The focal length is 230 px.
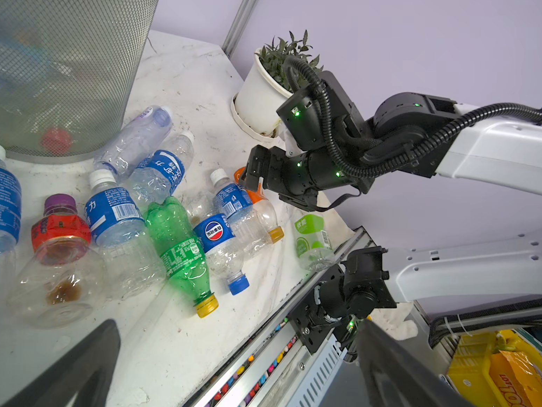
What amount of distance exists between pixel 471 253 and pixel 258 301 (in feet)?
0.973

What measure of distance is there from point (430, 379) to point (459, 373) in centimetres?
70.8

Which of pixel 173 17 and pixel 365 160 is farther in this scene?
pixel 173 17

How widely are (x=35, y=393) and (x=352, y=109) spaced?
0.994 feet

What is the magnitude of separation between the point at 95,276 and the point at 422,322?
738 millimetres

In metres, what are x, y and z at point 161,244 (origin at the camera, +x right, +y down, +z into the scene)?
(-0.146, 0.051, 0.294)

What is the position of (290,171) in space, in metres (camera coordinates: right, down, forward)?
(0.026, -0.044, 0.350)

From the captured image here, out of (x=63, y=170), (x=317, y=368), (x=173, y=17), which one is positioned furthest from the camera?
(x=173, y=17)

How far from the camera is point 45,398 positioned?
53 millimetres

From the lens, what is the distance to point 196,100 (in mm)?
562

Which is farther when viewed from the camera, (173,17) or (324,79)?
(173,17)

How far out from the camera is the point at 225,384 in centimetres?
30.8

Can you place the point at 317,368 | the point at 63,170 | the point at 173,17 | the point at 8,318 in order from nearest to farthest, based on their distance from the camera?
the point at 8,318
the point at 63,170
the point at 317,368
the point at 173,17

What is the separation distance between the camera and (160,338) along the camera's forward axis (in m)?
0.283

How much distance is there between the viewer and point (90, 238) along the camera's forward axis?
0.249m

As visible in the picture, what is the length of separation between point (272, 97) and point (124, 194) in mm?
403

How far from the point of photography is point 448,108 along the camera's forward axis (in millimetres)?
251

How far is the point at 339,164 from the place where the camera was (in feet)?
0.913

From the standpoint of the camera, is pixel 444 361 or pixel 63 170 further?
pixel 444 361

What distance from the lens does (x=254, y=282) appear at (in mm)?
411

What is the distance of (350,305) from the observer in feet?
1.302

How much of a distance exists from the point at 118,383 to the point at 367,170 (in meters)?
0.345

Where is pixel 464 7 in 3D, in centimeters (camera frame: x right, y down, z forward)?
(37.0, -35.5, 50.5)
